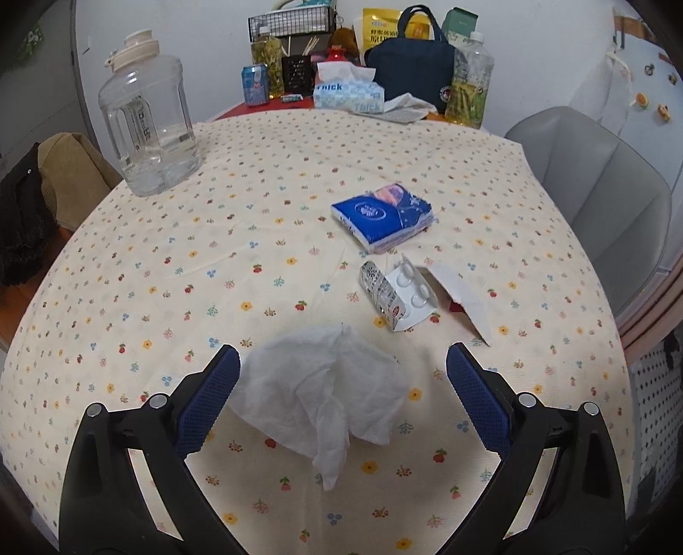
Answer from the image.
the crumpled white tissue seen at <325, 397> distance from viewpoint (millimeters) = 116
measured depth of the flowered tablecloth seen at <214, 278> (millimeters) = 182
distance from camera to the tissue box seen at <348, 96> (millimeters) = 420
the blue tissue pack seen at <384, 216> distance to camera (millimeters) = 199
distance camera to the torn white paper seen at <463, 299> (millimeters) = 147
